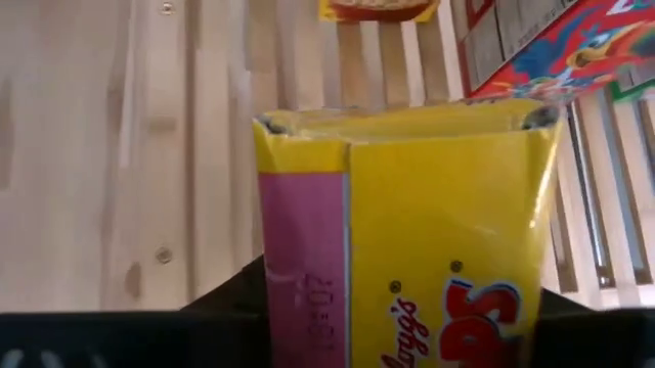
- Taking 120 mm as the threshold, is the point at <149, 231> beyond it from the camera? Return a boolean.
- true
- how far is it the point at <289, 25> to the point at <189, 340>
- 201 mm
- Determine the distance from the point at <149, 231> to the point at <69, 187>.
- 225 mm
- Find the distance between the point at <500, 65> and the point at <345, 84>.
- 84 mm
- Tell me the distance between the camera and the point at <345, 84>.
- 199 mm
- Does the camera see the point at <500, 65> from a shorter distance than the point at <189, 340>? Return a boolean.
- false
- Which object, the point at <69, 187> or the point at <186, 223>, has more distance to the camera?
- the point at <69, 187>
